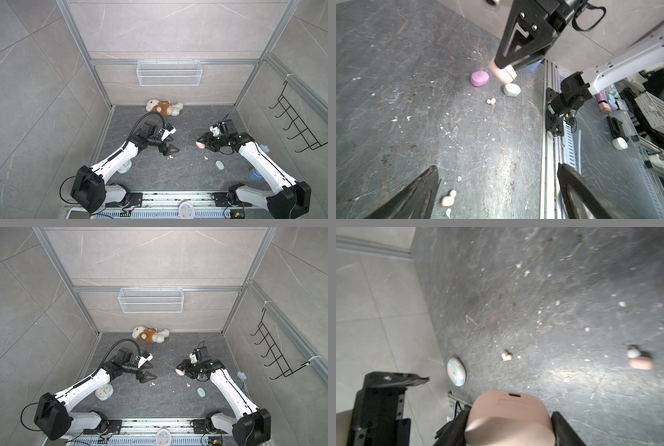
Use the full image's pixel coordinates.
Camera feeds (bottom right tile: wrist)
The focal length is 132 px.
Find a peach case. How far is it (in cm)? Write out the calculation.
Pixel: (508, 424)
Edge pixels: (467, 420), (553, 430)
Span in pixels = √((553 − 467)² + (430 − 420)²) = 87 px
True span ≈ 5.3 cm
Depth = focal length × true span ÷ span in pixels = 132 × 5.3 ÷ 87 = 8.0 cm
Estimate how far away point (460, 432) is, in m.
0.080
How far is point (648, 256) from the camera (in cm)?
14.7
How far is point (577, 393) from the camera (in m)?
0.240
